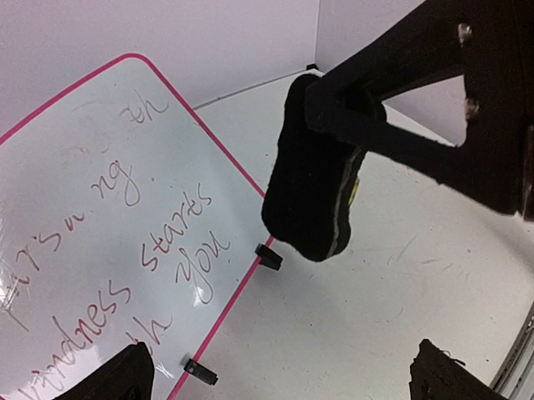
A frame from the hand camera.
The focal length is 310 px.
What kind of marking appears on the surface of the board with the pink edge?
Red handwriting, partly erased
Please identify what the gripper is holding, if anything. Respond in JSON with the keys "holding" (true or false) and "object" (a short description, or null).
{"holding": true, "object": "black eraser-like block"}
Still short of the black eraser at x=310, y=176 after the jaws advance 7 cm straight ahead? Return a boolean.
False
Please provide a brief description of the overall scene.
A white board with a pink border and red handwriting lies at an angle on a pale surface, with small black clips along its edge. Some of the writing is faded or missing, while words such as "kindness starts" remain legible. A black gripper extends from the upper right with a dark block at its end.
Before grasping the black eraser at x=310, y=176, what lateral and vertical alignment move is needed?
Adjust 1.0 cm right and 4.7 cm up.
